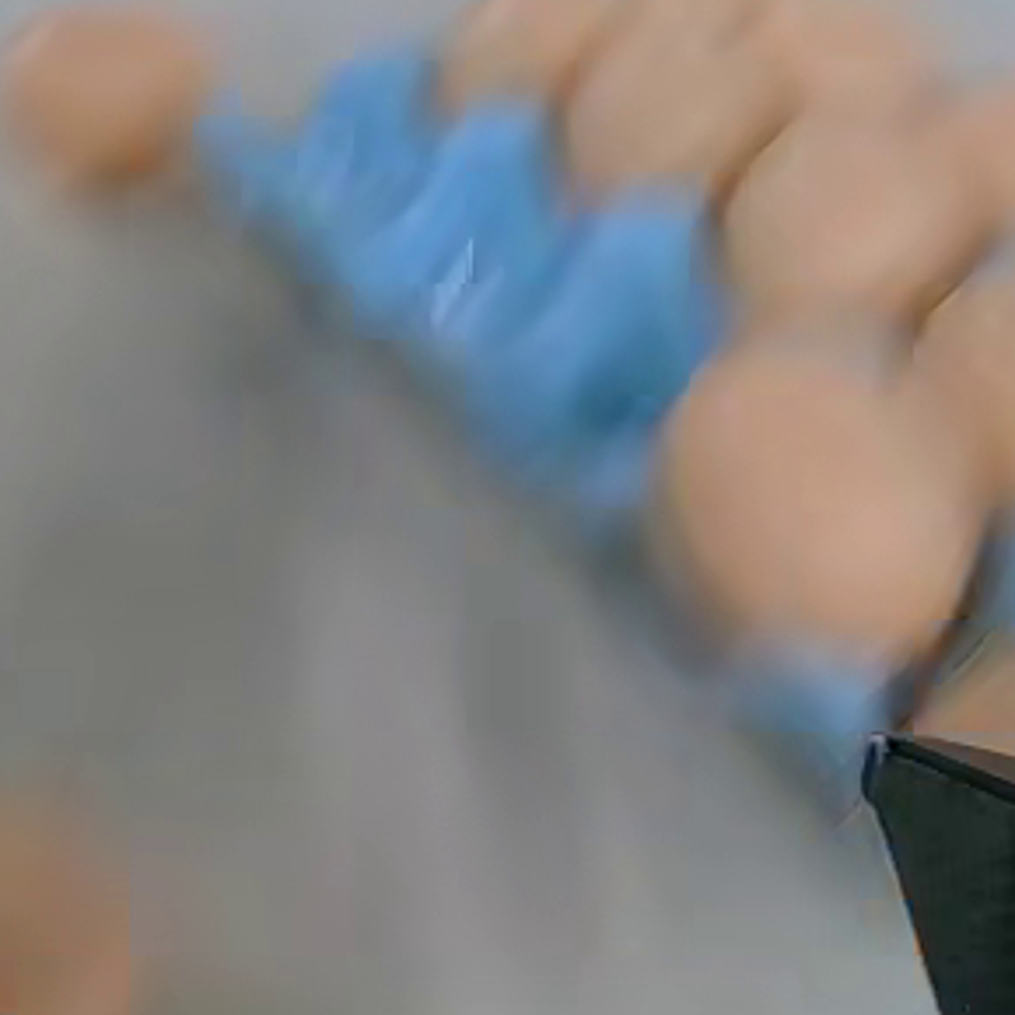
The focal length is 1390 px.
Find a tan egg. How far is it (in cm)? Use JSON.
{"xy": [817, 516], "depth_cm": 18.7}
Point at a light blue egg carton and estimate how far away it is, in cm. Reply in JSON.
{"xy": [551, 316], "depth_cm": 24.6}
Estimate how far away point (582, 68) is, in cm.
27.3
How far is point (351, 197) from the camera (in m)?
0.273
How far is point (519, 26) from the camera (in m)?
0.281
